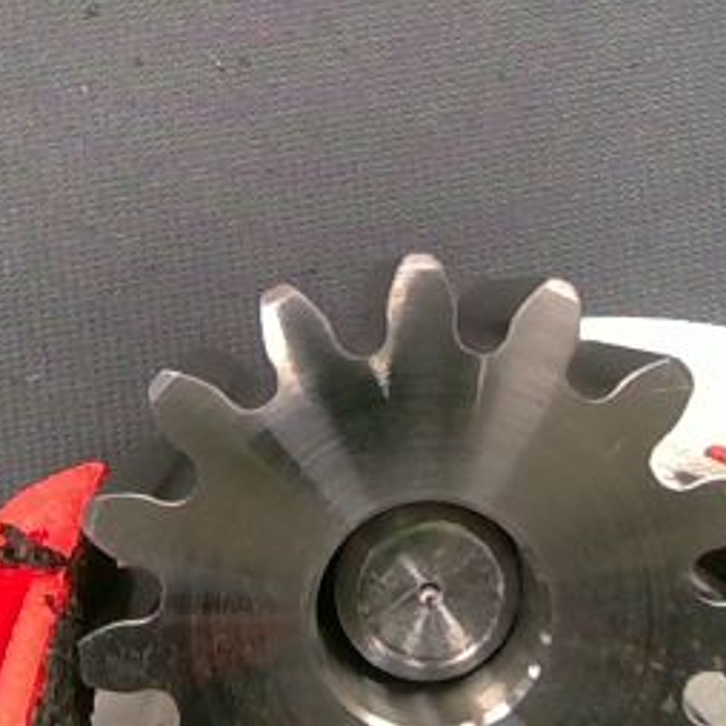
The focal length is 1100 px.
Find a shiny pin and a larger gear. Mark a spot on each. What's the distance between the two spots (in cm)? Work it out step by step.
Shiny pin: at (435, 593), depth ≈ 7.6 cm
Larger gear: at (244, 601), depth ≈ 7.5 cm
Difference in the image plane ≈ 1.3 cm
Depth difference = 7.6 - 7.5 = 0.1 cm
Total distance = √(difference in the image plane² + depth difference²) = √(1.3² + 0.1²) = 1.3 cm
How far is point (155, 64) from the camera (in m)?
0.12
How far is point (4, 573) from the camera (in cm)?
7.6
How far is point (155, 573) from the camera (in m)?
0.07
